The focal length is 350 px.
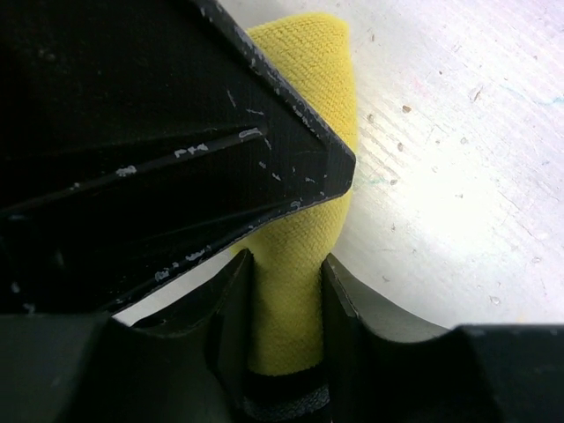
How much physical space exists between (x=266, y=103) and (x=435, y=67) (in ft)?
0.352

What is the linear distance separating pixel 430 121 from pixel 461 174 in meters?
0.027

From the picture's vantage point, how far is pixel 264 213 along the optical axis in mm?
84

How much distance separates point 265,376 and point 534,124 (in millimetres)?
153

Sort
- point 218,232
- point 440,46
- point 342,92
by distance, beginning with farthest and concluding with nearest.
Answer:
1. point 440,46
2. point 342,92
3. point 218,232

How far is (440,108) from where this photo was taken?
0.483 ft

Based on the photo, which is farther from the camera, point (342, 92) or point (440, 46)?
point (440, 46)

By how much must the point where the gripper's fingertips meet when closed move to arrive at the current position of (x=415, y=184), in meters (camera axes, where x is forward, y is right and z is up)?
(0.003, 0.057, 0.032)

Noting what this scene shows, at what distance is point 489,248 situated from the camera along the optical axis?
0.152m

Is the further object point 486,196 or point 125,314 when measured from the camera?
point 125,314

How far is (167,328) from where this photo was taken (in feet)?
0.222

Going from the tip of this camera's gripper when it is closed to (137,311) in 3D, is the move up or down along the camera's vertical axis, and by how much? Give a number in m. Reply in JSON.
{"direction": "down", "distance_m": 0.029}

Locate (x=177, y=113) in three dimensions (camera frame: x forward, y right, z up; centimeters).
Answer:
(6.1, -2.0, 1.8)

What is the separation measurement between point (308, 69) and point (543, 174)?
11.1 cm

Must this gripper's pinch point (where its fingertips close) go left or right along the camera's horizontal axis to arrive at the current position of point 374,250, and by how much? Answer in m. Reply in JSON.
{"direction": "right", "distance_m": 0.040}

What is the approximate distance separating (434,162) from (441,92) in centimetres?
2.9

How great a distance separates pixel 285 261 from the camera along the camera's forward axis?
0.423 ft

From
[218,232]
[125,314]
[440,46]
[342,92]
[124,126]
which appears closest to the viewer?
[124,126]

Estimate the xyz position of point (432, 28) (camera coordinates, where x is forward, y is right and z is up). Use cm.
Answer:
(14.4, 6.0, 7.9)

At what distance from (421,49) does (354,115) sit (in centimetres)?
4.9

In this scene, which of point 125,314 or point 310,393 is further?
point 125,314

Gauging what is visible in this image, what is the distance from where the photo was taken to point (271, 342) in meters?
0.134

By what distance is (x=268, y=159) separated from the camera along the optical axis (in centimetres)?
7.9

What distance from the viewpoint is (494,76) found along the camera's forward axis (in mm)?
144

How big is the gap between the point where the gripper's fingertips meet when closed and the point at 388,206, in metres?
0.051

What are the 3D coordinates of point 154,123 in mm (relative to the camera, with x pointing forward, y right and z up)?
(59, -23, 16)

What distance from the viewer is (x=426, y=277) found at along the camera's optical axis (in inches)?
6.16
